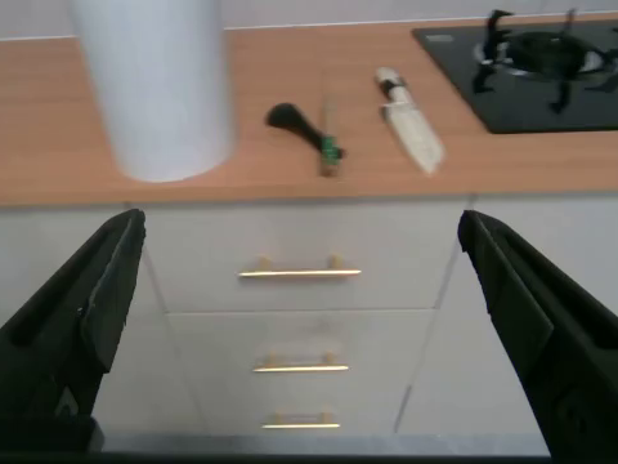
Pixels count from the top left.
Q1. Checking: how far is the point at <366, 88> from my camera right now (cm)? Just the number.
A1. 58.3

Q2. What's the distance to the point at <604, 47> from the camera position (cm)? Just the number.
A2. 66.3

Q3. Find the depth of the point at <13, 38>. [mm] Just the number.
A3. 813

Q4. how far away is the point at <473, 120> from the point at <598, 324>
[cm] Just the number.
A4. 47.9

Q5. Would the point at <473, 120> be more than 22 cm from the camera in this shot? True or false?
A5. True.

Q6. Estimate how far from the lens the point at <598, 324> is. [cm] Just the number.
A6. 8.7

